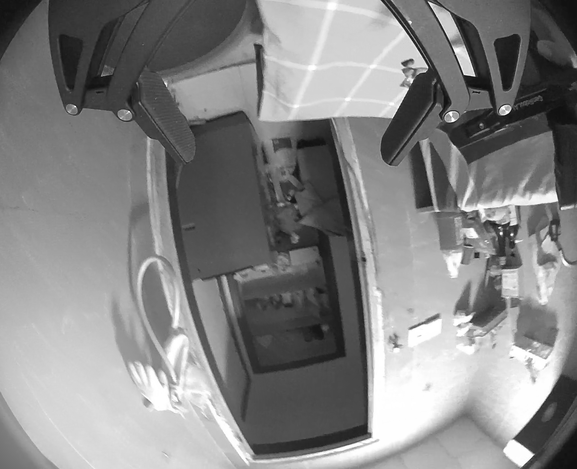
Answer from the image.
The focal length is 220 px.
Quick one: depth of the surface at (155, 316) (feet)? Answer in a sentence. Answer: The camera sees the surface at (155, 316) at a depth of 2 feet.
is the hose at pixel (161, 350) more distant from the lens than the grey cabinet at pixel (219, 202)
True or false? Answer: false
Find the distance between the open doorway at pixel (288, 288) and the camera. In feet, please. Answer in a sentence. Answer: The distance from the camera to the open doorway at pixel (288, 288) is 7 feet.
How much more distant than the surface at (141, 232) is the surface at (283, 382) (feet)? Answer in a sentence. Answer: Relative to the surface at (141, 232), the surface at (283, 382) is further back by 4 feet.
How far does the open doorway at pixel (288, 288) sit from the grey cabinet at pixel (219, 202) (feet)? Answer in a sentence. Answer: The distance from the grey cabinet at pixel (219, 202) to the open doorway at pixel (288, 288) is 4 feet.
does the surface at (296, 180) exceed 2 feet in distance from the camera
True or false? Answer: true
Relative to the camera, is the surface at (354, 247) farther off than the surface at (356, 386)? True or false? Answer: false
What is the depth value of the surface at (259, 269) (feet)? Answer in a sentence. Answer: Judging by eye, the surface at (259, 269) is 7 feet from the camera.
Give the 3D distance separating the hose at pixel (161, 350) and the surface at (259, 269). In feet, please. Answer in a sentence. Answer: The distance of the hose at pixel (161, 350) from the surface at (259, 269) is about 5 feet.
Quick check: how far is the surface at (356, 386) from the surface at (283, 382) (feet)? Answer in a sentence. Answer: Between the surface at (356, 386) and the surface at (283, 382), the distance is 2 feet.
